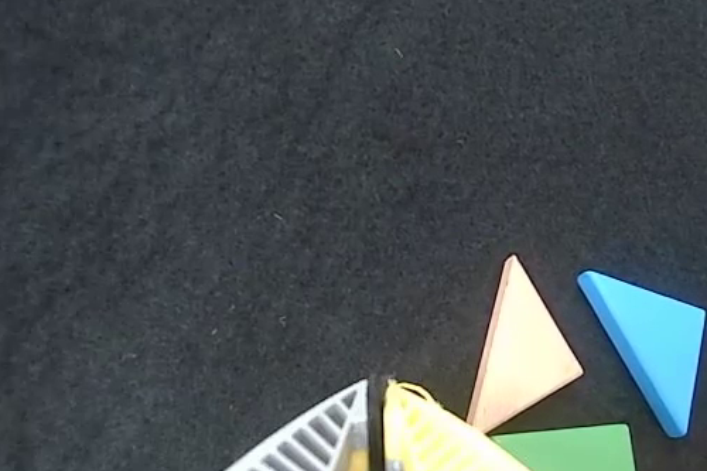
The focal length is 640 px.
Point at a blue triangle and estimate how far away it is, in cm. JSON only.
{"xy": [655, 330], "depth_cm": 16.5}
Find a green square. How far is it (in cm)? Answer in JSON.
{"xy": [586, 463], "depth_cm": 15.3}
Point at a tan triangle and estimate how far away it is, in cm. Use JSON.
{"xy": [529, 361], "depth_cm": 15.7}
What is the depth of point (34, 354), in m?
0.15
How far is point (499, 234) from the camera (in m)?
0.17
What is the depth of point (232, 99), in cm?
16.9
